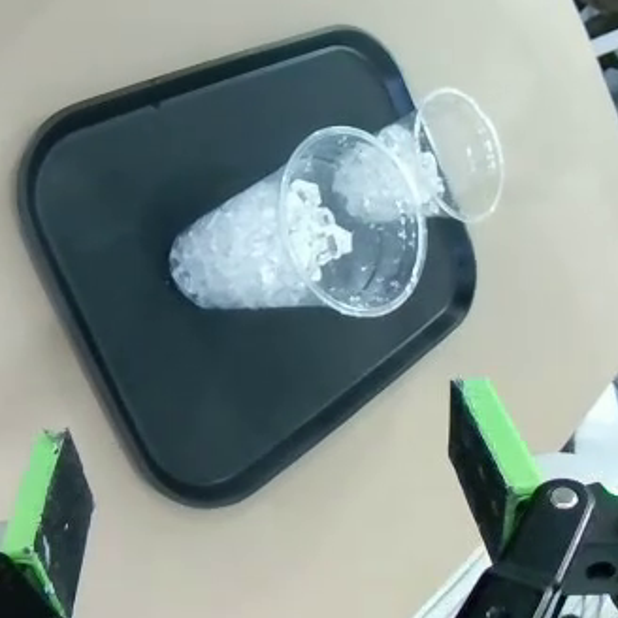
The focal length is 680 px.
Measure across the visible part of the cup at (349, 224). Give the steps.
Actual size ≈ 12.2 cm
Opposite edges: (238, 308), (412, 178)
Size in pixels = √((412 − 238)² + (308 − 178)²) = 217 px
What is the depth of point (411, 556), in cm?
51.4
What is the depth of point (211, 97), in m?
0.465
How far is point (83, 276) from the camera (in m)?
0.397
